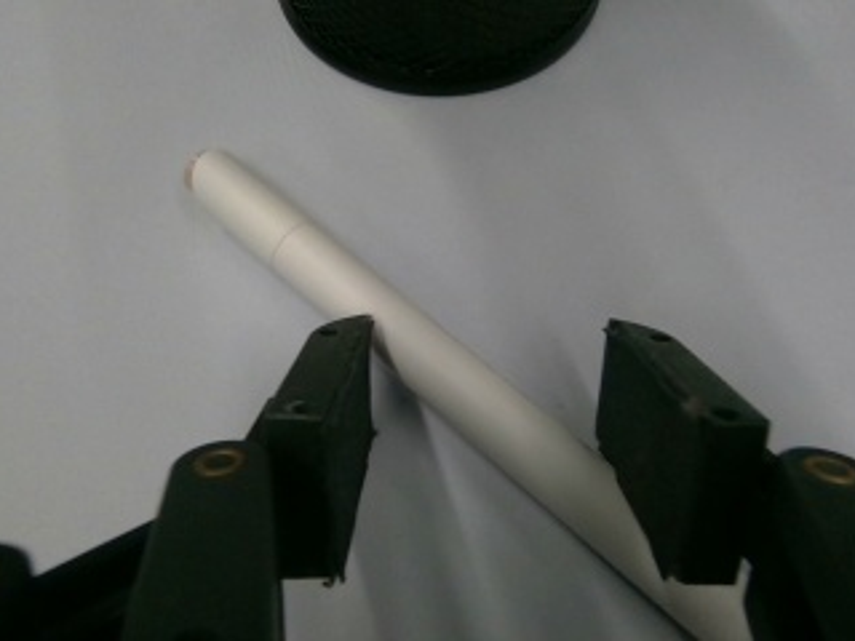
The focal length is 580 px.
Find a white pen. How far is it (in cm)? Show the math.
Pixel: (399, 321)
Endpoints: (449, 425), (494, 372)
Size in the image = sqrt((494 - 449)**2 + (425 - 372)**2) = 70 px
Physical size ~ 1.2 cm
Depth = focal length * physical size / size in the image = 580 * 1.2 / 70 = 9.9 cm
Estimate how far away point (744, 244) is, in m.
0.122
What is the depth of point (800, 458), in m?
0.062
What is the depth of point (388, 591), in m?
0.099
